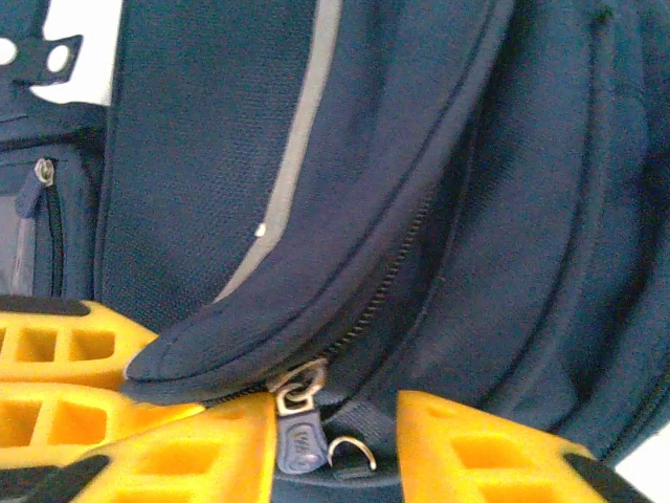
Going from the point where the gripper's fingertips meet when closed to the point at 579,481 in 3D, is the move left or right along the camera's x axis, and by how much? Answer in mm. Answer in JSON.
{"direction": "right", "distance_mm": 34}

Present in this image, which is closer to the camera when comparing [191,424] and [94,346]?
[191,424]

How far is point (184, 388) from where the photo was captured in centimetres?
8.6

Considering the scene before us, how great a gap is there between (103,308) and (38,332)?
0.017 m

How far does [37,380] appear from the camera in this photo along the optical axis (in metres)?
0.096

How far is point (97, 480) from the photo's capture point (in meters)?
0.058

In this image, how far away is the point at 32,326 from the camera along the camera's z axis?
4.15 inches

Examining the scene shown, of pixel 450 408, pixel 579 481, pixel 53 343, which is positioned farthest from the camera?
pixel 53 343

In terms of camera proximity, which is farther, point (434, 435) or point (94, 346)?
point (94, 346)

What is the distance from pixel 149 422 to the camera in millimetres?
97

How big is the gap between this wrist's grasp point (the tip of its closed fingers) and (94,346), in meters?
0.071

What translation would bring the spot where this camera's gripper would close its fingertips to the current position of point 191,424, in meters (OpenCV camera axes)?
(-0.027, -0.005, -0.020)

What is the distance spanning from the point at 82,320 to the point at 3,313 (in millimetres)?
17

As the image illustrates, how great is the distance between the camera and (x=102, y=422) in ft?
0.309

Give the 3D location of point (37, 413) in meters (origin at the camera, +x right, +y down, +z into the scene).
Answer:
(-0.067, 0.035, 0.091)

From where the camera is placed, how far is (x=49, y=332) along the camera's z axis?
10.7 cm

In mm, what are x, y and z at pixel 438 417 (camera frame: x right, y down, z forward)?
(19, 30, 77)

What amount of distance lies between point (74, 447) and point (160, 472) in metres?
0.039

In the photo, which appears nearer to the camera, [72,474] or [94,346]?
[72,474]

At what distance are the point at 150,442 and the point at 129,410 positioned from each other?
1.32 inches

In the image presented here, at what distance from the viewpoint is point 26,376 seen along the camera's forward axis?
0.313 ft

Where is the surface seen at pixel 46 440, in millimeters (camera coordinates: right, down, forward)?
(-61, 39, 86)

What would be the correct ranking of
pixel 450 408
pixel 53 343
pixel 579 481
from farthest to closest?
pixel 53 343
pixel 450 408
pixel 579 481

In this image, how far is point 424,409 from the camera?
0.082m
